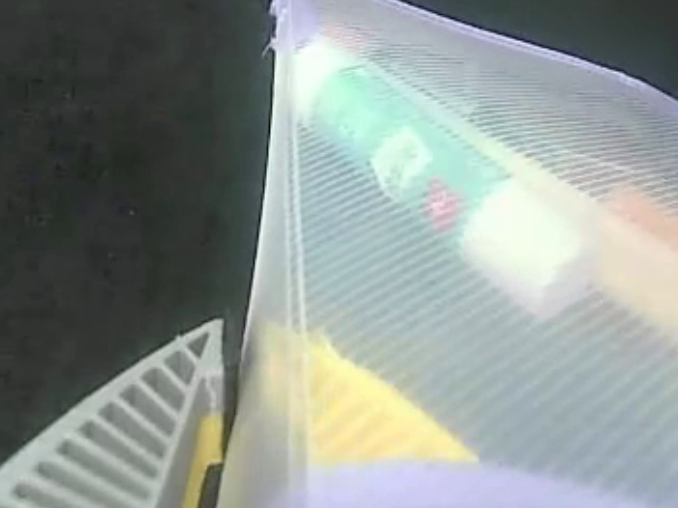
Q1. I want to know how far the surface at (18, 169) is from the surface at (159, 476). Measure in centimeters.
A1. Around 17.1 centimetres.

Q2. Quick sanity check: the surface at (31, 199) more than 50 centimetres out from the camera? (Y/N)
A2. N.

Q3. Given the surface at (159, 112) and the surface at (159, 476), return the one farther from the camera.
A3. The surface at (159, 112).

